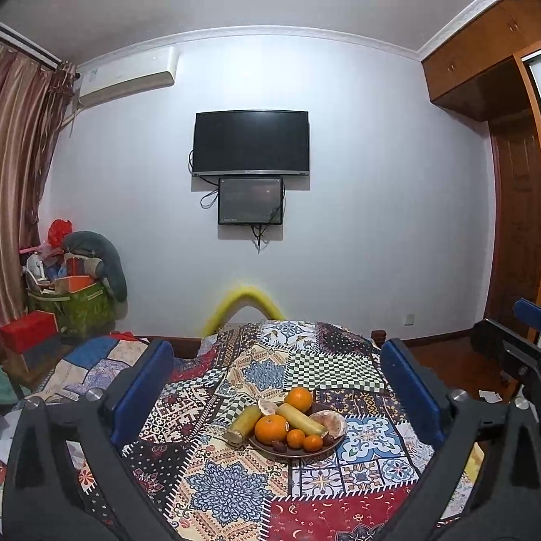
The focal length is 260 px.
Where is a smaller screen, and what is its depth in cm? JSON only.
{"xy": [250, 201], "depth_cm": 149.7}
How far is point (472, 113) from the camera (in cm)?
141.6
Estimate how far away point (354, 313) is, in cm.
176.2
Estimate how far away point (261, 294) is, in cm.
167.3
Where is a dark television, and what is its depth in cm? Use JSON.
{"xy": [251, 143], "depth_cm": 143.9}
